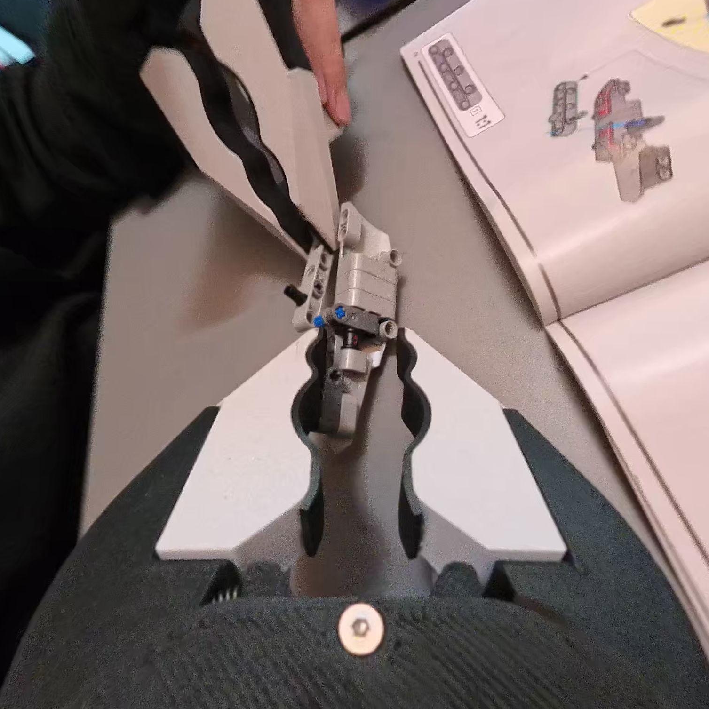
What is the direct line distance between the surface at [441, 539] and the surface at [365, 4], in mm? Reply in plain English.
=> The distance is about 335 mm.
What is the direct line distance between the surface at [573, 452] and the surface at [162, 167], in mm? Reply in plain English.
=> The distance is about 335 mm.
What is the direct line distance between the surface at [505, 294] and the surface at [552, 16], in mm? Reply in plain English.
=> The distance is about 145 mm.
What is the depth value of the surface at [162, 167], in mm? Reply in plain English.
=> 302 mm.
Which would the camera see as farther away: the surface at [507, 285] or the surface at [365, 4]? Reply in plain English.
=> The more distant is the surface at [365, 4].
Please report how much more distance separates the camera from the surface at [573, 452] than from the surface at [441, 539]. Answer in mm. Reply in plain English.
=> 50 mm farther.
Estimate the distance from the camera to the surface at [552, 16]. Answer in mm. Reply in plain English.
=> Around 182 mm.
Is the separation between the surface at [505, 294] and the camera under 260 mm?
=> yes
